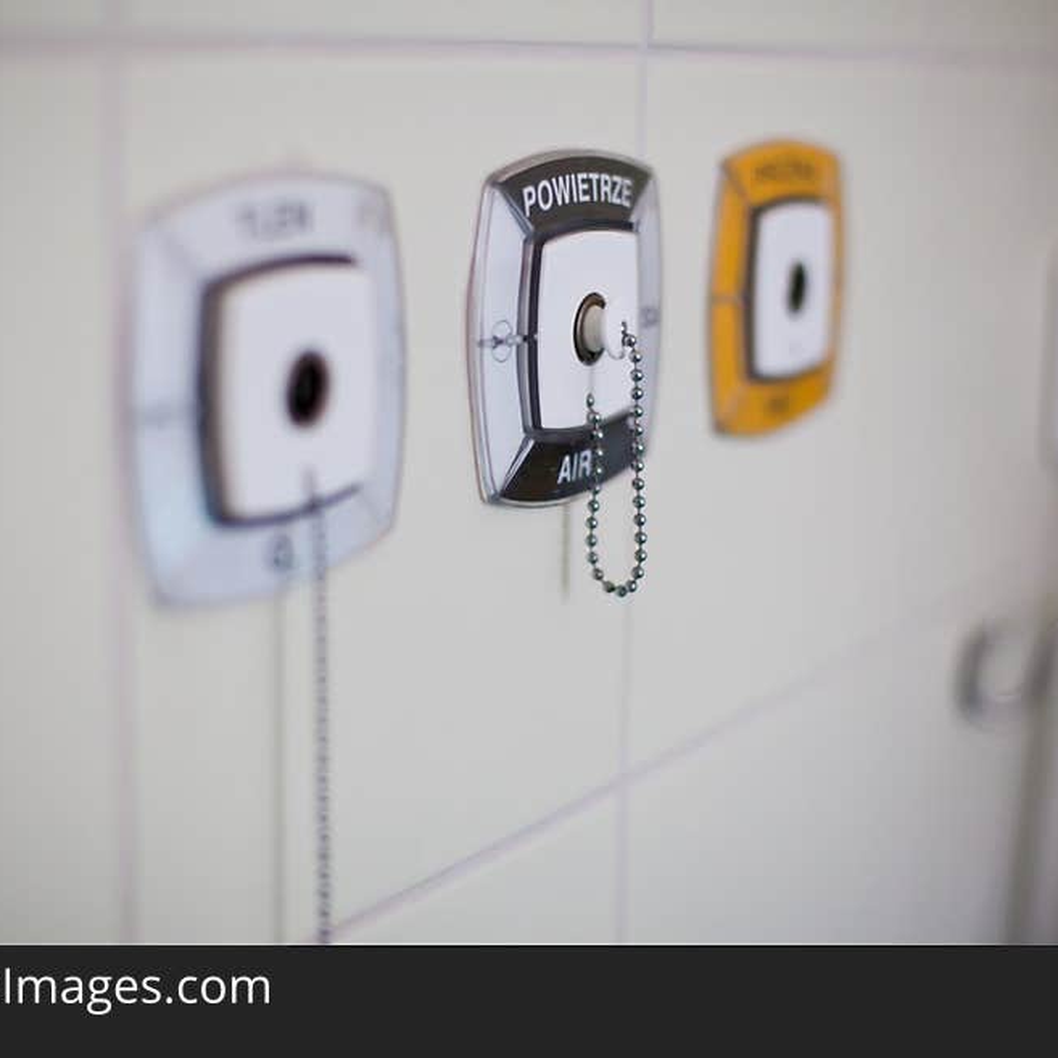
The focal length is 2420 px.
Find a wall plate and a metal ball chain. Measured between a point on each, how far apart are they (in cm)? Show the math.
Wall plate: pixel (255, 382), depth ≈ 60.5 cm
Metal ball chain: pixel (601, 475), depth ≈ 71.4 cm
Gap in the image plane ≈ 9.5 cm
Depth gap = 71.4 - 60.5 = 10.9 cm
Total distance = √(gap in the image plane² + depth gap²) = √(9.5² + 10.9²) = 14.5 cm
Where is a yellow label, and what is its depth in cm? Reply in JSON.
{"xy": [736, 282], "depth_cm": 76.2}
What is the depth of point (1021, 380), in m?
0.98
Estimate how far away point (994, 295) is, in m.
0.94
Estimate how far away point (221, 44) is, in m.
0.59
